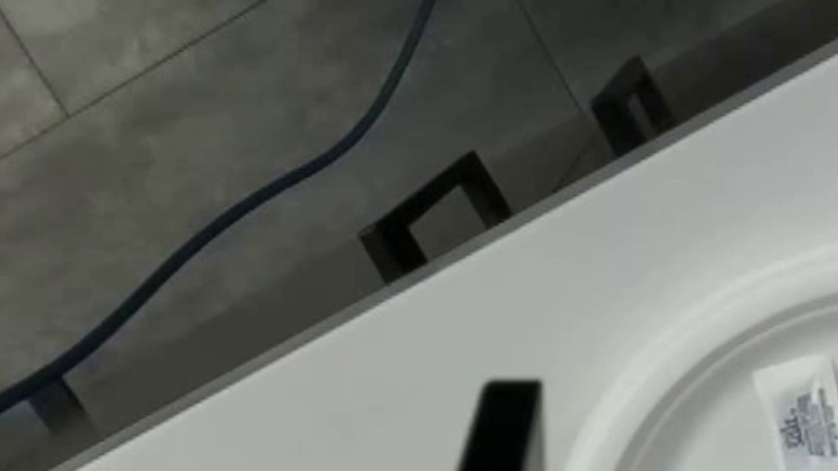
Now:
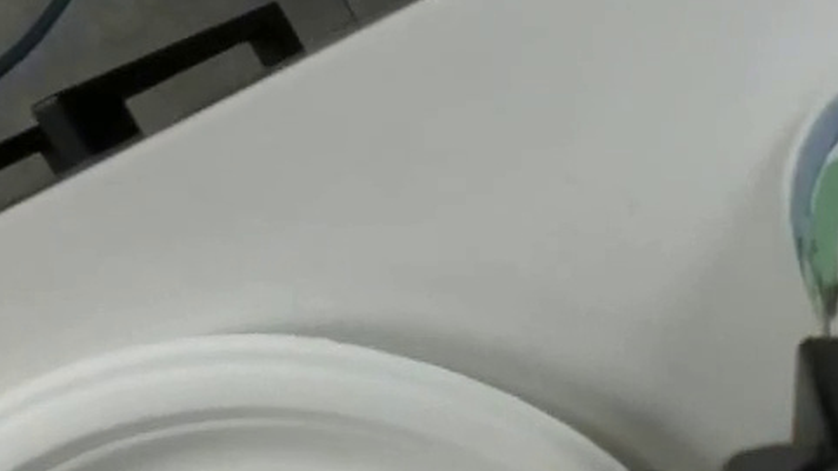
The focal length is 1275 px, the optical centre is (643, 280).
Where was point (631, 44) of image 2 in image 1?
out of view
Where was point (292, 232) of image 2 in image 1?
out of view
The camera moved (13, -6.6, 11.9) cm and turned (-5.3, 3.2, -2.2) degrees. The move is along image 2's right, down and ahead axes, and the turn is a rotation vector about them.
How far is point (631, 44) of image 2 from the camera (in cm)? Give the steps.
Match in image 1: out of view, so can't triangulate
Depth by eye ≈ 26.7 cm
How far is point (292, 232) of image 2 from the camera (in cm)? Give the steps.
Match in image 1: out of view, so can't triangulate
Depth by eye ≈ 28.0 cm
